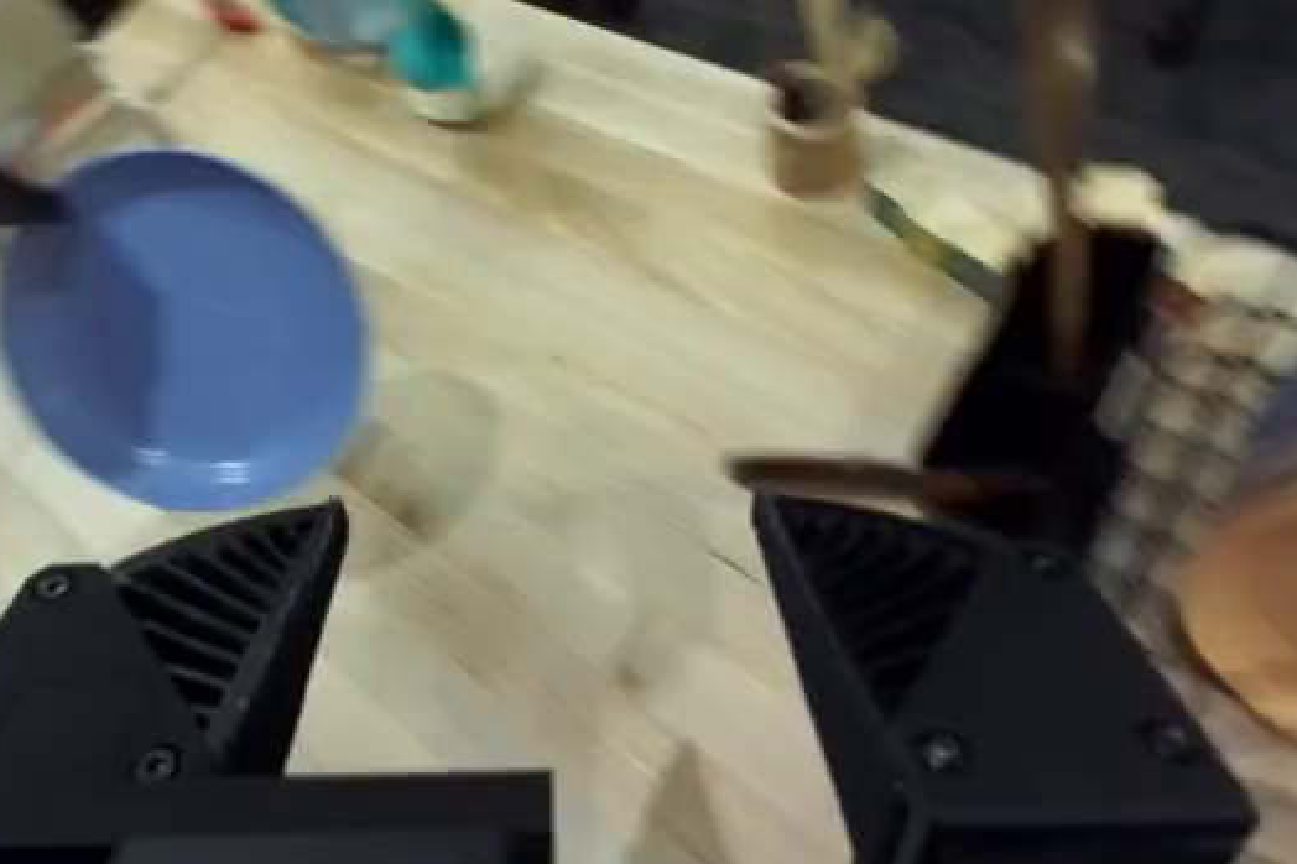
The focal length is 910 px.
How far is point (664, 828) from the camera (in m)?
0.46
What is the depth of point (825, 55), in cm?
55.3
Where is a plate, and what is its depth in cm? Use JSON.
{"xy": [181, 323], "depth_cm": 45.2}
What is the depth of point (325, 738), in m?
0.53
